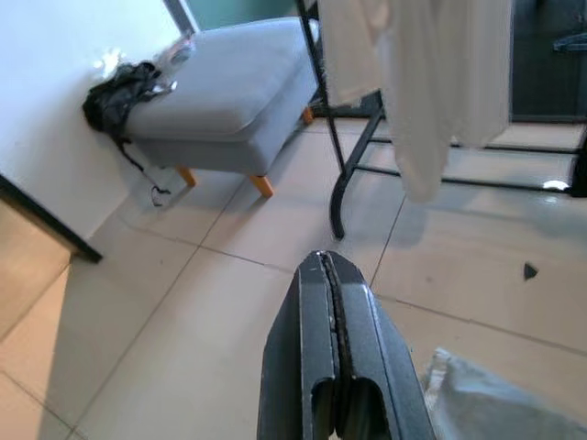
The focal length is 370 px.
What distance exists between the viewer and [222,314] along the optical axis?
37.17 inches

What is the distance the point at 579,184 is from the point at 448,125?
1.088 ft

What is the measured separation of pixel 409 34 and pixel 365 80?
0.296ft

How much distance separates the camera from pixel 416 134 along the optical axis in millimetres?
684

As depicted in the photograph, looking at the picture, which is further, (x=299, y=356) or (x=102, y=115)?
(x=102, y=115)

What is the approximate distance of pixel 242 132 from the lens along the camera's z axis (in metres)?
0.92

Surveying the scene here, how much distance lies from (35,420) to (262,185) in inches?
33.11

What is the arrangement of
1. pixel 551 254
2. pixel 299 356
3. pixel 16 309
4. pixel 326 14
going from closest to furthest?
pixel 299 356 < pixel 326 14 < pixel 551 254 < pixel 16 309

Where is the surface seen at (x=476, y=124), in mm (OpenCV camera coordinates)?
(336, -168, 679)

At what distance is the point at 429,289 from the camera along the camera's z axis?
33.05 inches

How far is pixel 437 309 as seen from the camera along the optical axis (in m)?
0.81

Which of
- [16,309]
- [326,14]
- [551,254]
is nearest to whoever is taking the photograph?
[326,14]

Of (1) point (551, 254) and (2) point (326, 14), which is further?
(1) point (551, 254)

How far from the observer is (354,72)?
580 millimetres

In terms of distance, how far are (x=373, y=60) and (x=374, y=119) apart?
52.9 cm

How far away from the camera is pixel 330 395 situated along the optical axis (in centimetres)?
6.7

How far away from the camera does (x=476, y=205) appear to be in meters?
0.94

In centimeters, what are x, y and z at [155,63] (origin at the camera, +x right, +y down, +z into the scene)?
(-42.7, -47.4, 115.7)

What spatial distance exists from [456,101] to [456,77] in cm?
4.8

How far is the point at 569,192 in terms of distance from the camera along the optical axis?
0.81m

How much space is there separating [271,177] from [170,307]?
20.09 inches

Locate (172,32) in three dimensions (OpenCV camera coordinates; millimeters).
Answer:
(-414, -634, 1284)

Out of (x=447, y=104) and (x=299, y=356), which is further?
(x=447, y=104)
